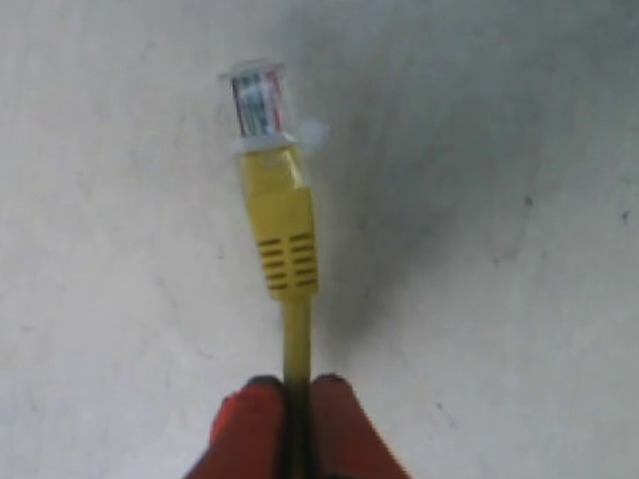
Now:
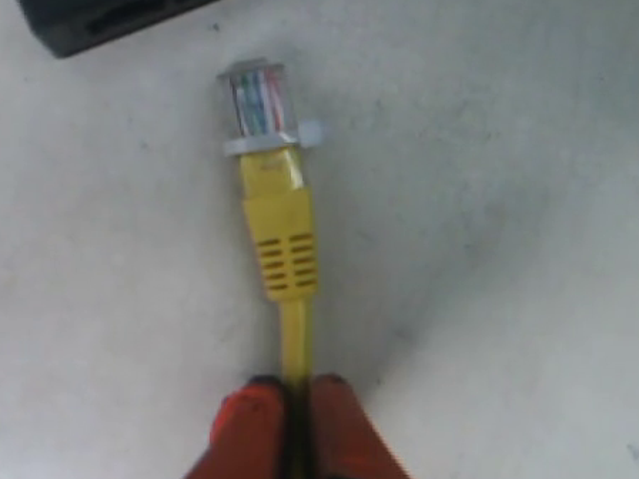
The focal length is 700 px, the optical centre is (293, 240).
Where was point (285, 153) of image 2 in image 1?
moved
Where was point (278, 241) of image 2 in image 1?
moved
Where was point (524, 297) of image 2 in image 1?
out of view
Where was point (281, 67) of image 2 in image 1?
moved
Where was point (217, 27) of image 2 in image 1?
out of view
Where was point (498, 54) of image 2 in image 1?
out of view
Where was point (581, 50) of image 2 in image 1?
out of view
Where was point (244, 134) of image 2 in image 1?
moved
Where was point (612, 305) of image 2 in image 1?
out of view
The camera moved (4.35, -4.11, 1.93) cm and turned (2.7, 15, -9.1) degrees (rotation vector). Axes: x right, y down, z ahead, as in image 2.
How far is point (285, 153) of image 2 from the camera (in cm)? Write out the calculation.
Same point in image 1: it moved, so can't triangulate
Depth by eye ≈ 11.3 cm
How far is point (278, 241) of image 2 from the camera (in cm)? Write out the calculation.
Same point in image 1: it moved, so can't triangulate
Depth by eye ≈ 11.4 cm
